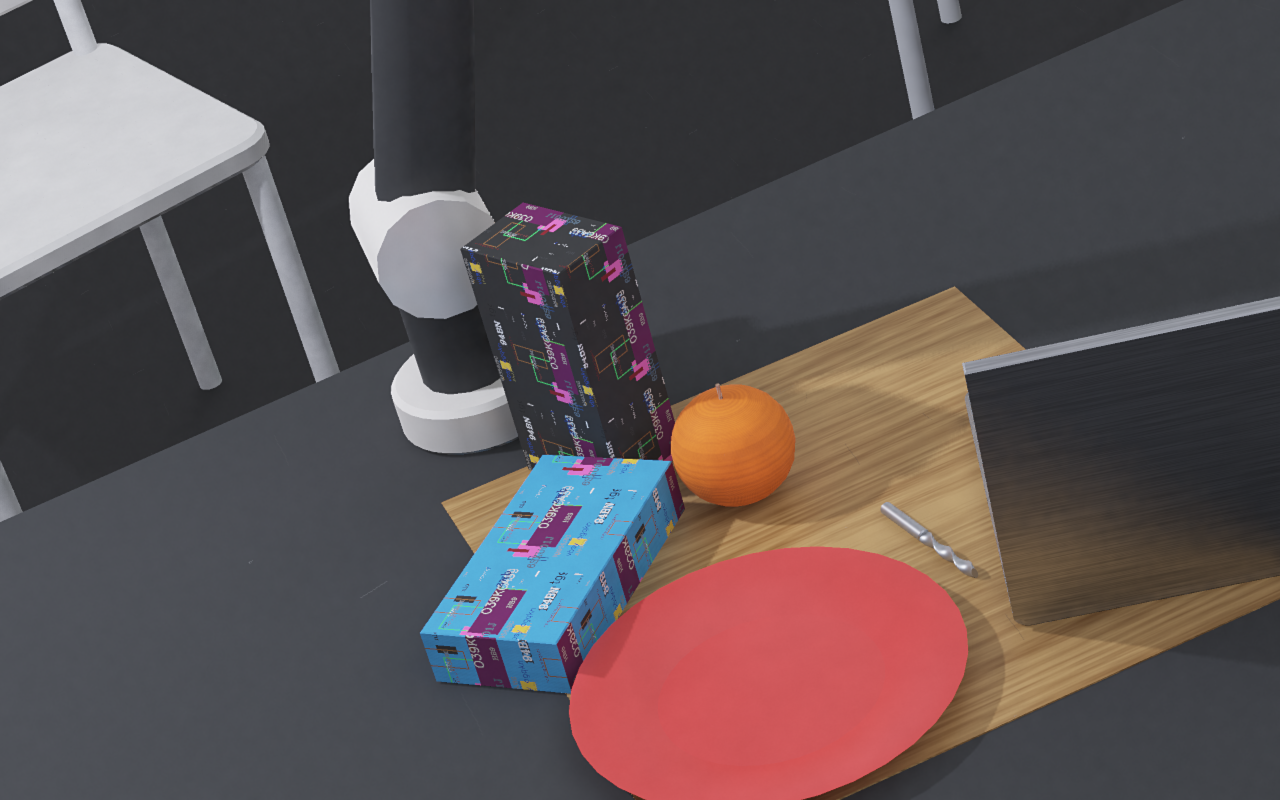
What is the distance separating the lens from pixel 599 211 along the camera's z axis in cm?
360.7

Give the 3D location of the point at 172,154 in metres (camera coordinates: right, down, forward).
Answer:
(-0.483, -0.254, 2.947)

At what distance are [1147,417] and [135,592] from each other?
695 millimetres

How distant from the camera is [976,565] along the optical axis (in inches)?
64.54

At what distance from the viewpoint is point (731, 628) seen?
163.7 centimetres

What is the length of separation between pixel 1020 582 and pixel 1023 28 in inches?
90.49

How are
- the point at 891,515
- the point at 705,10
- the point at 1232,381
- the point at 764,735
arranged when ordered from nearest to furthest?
1. the point at 1232,381
2. the point at 764,735
3. the point at 891,515
4. the point at 705,10

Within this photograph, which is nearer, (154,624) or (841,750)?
(841,750)

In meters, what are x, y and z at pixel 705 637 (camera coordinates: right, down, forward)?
(0.038, 0.136, 1.635)

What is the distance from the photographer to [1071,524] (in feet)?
4.980

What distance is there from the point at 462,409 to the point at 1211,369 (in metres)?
0.576

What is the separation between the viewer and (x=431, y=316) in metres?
1.812

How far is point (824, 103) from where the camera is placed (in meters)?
3.709

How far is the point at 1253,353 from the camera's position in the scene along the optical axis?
142.8 cm

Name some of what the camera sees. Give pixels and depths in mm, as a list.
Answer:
- plate (769, 676): 1592 mm

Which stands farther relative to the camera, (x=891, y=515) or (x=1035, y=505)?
(x=891, y=515)

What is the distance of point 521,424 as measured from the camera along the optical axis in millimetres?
1806

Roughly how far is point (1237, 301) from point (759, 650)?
41.8cm
